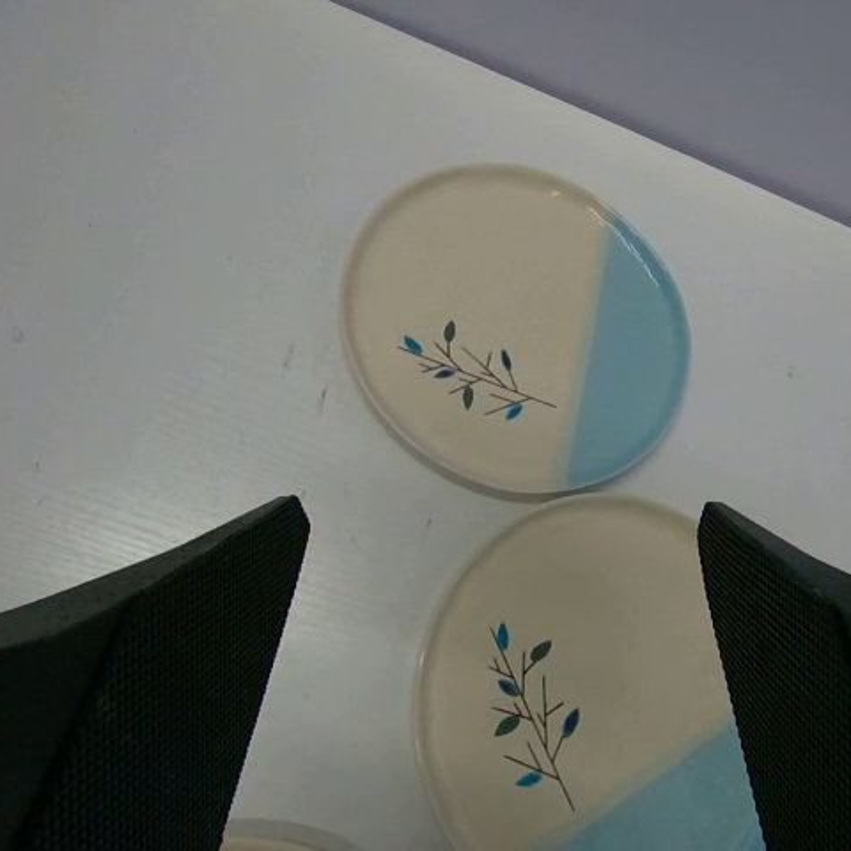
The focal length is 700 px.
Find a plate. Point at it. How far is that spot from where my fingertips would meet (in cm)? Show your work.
Where the fingertips would meet: pixel (498, 512), depth: about 14.9 cm
Plate: pixel (515, 320), depth: about 40.6 cm
Ahead = object depth - fingertip depth = 40.6 - 14.9 = 25.7 cm
Right of the fingertips: about 0.0 cm
Down from the fingertips: about -8.2 cm
Distance = sqrt(ahead^2 + right^2 + down^2) = sqrt(25.7^2 + 0.0^2 + (-8.2)^2) = 27.0 cm
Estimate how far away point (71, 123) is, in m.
0.370
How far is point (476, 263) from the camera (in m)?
0.411
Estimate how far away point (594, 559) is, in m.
0.372
